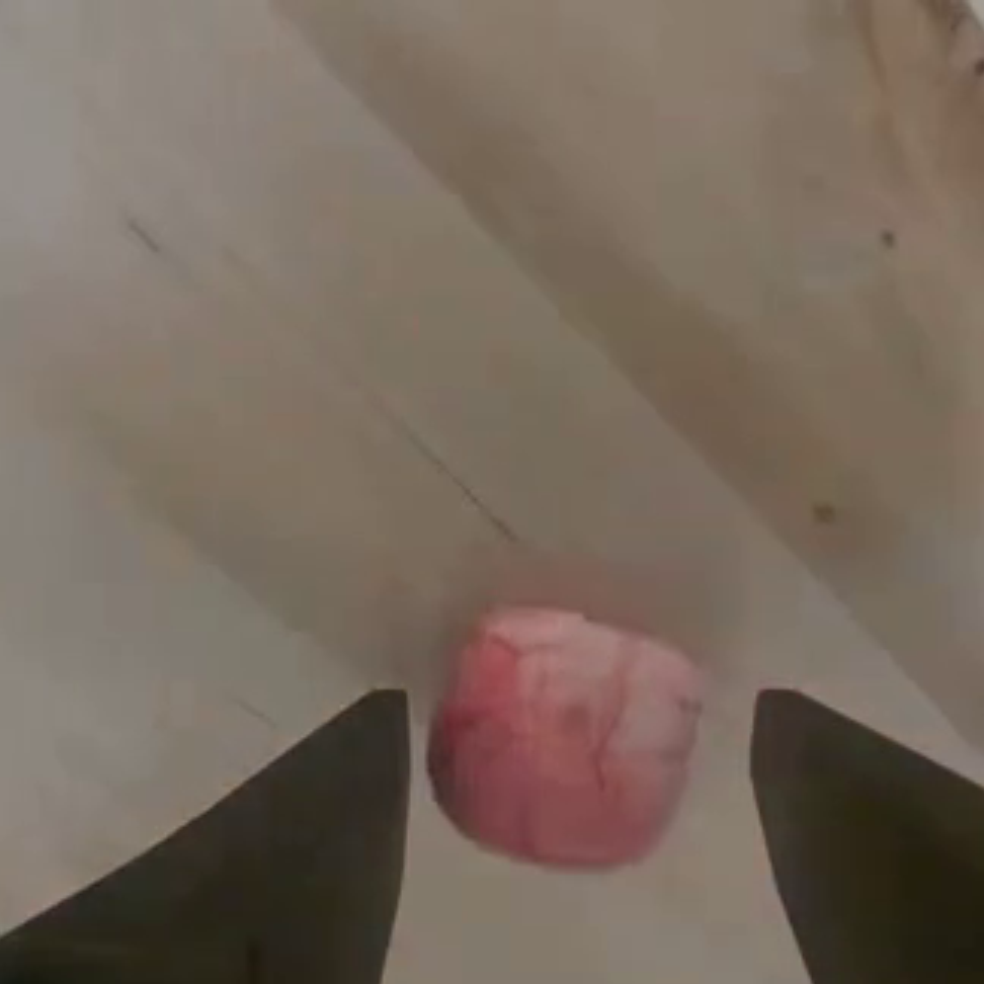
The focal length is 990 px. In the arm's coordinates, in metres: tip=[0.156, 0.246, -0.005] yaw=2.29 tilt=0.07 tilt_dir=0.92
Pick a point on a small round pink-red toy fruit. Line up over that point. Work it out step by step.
Small round pink-red toy fruit: pixel (566, 748)
Where the gripper would land: (596, 719)
Gap right in the picture ≈ -0.004 m
Gap up in the picture ≈ 0.002 m
Picture right, in the arm's axes = (cos(yaw), sin(yaw)) = (cos(2.29), sin(2.29)) = (-0.659, 0.752)
Picture up, in the arm's axes = (-sin(yaw), cos(yaw)) = (-0.752, -0.659)
Move = gap right × picture right + gap up × picture up = -0.004 × (-0.659, 0.752) + 0.002 × (-0.752, -0.659) = (0.001, -0.004) m
Target = tip + move = (0.156, 0.246) + (0.001, -0.004) = (0.157, 0.242) m
Distance to move = √(0.001² + (-0.004)²) = 0.004 m
Lined up before moving (within 0.02 m)? 0.004 < 0.02, so yes
